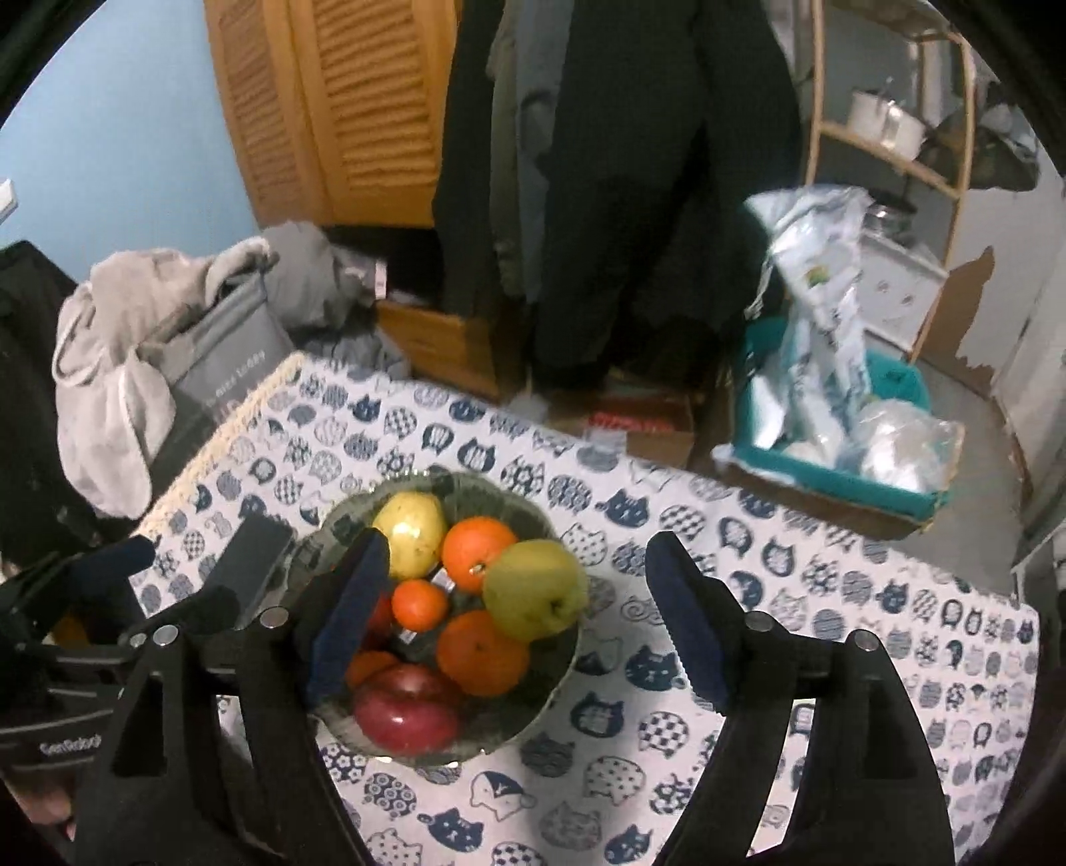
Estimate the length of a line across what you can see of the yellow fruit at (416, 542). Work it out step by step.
True size ≈ 7.0 cm
Opposite edges: (397, 493), (428, 573)
Apparent size = √((428 − 397)² + (573 − 493)²) = 86 px
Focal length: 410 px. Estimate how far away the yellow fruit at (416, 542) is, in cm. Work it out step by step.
Distance = focal length × true size / apparent size = 410 × 7.0 / 86 = 33.4 cm
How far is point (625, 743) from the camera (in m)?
0.216
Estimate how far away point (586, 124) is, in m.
0.347
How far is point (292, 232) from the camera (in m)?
0.686
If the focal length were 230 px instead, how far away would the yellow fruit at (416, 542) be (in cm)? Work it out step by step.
Distance = focal length × true size / apparent size = 230 × 7.0 / 86 = 18.7 cm
